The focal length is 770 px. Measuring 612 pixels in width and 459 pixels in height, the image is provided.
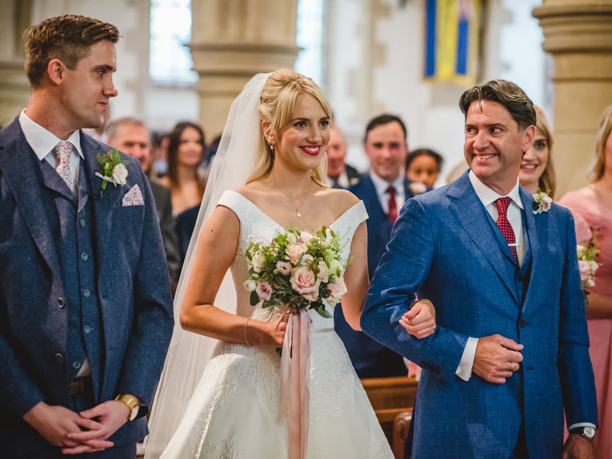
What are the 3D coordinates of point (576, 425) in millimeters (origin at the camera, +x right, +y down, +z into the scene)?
(988, 715, 2809)

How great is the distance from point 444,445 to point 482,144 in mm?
1073

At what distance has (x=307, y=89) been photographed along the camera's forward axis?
3012 mm

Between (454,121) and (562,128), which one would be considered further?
(454,121)

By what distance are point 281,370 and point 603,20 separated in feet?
13.0

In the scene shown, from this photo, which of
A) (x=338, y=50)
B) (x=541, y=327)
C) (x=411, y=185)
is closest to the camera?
(x=541, y=327)

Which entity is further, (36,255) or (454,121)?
(454,121)

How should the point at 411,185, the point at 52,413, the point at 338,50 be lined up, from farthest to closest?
1. the point at 338,50
2. the point at 411,185
3. the point at 52,413

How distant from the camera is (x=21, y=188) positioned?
238 centimetres

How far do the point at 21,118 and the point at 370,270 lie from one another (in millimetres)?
2876

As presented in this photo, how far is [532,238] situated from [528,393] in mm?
559

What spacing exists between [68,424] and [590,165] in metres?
3.38

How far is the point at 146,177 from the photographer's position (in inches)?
107

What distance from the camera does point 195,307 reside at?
2.91 metres

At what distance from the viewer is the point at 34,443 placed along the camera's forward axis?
2373 millimetres

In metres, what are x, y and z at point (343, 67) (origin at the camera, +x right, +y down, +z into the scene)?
(0.77, -3.28, 15.66)

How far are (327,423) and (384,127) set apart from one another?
3.20m

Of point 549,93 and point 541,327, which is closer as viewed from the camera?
point 541,327

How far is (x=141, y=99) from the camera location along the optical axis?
15492 mm

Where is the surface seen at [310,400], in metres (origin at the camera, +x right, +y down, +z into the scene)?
(0.02, 0.63, 2.86)

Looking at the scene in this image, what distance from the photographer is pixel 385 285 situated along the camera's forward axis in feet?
8.97

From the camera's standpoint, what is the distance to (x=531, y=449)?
268cm

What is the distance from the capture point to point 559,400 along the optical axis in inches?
110
